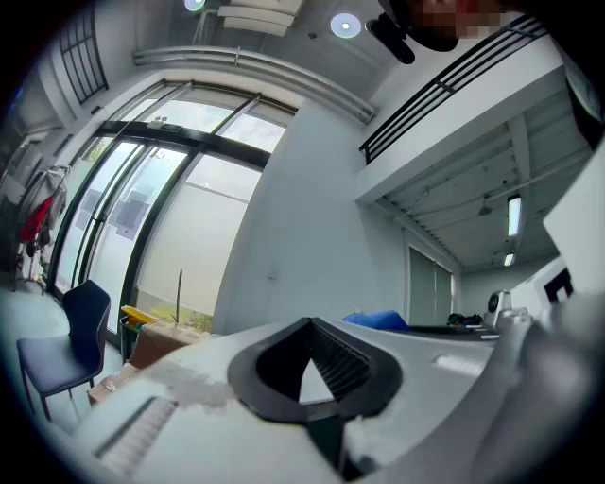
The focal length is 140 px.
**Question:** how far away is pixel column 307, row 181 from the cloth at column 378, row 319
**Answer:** around 1.54 meters

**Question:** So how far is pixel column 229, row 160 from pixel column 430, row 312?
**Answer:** around 4.10 meters

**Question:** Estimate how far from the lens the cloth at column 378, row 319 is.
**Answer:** around 0.14 meters

